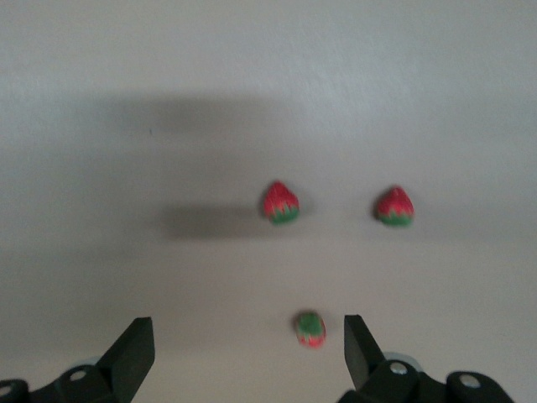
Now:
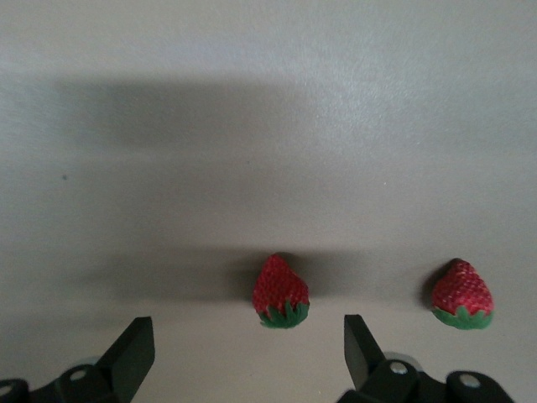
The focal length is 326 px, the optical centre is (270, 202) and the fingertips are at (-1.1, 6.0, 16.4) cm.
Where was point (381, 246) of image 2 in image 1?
[345, 177]
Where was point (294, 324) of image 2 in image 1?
[290, 219]
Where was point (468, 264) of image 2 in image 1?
[400, 187]
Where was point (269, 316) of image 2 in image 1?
[275, 216]
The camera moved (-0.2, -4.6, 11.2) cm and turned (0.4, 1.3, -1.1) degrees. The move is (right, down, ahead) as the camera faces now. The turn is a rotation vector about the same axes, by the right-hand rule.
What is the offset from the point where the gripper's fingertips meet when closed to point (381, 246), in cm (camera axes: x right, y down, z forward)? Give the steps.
Same point in image 1: (345, 177)
Lens distortion: small
Without the rotation = (345, 177) rotated by (-0.4, -1.3, 1.1) degrees = (338, 181)
Parallax in y = 181 − 246 = -65 px
Pixels from centre = 181 − 202 = -21 px
Depth = (focal length × move down − pixels from centre × move ahead) / parallax = (326 × (-4.6) − (-21) × 11.2) / (-65) = (-1499.6 − (-235.2)) / (-65) = -1264.4 / (-65) = 19.5 cm
Right of the camera = (x − centre x) × depth / focal length = (381 − 270) × 19.5 / 326 = 6.6 cm
Down from the camera = (y − centre y) × depth / focal length = (246 − 202) × 19.5 / 326 = 2.6 cm
From the fingertips = (right, down, depth) − fingertips = (6.6, 2.6, 19.5) − (-1.1, 6.0, 16.4) = (7.7, -3.4, 3.1) cm
If I closed now, would that point be between the fingertips? no
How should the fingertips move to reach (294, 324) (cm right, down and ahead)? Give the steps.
Same point in image 1: (290, 219)
Lens distortion: small
Without the rotation = (290, 219) rotated by (-0.4, -1.3, 1.1) degrees = (282, 222)
Parallax in y = 222 − 324 = -102 px
Pixels from centre = 222 − 202 = 20 px
Depth = (focal length × move down − pixels from centre × move ahead) / parallax = (326 × (-4.6) − 20 × 11.2) / (-102) = (-1499.6 − 224) / (-102) = -1723.6 / (-102) = 16.9 cm
Right of the camera = (x − centre x) × depth / focal length = (294 − 270) × 16.9 / 326 = 1.2 cm
Down from the camera = (y − centre y) × depth / focal length = (324 − 202) × 16.9 / 326 = 6.3 cm
From the fingertips = (right, down, depth) − fingertips = (1.2, 6.3, 16.9) − (-1.1, 6.0, 16.4) = (2.3, 0.3, 0.5) cm
If I closed now, would that point be between the fingertips? maybe
